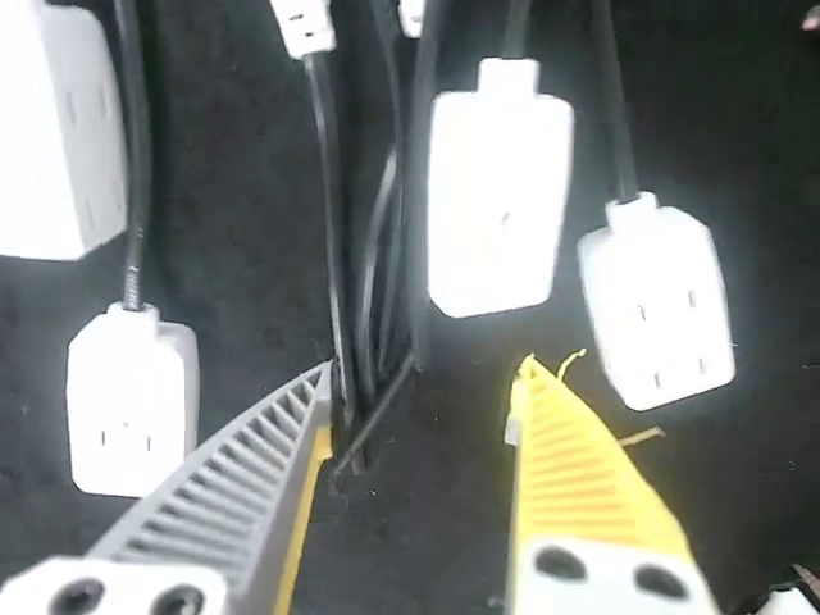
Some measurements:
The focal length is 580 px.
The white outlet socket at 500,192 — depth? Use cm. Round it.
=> 13 cm
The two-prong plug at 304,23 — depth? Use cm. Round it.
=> 12 cm
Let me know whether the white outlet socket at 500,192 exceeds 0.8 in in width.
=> Yep
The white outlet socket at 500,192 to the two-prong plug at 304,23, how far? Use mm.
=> 55 mm
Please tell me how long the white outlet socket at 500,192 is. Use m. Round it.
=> 0.06 m
